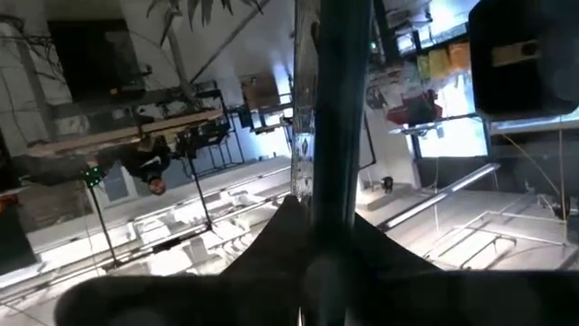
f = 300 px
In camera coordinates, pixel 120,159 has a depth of 2.5 meters.
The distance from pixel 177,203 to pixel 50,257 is 1.5 meters.
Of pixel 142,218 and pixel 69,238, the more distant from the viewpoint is pixel 142,218.
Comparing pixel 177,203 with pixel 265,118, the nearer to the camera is pixel 177,203.
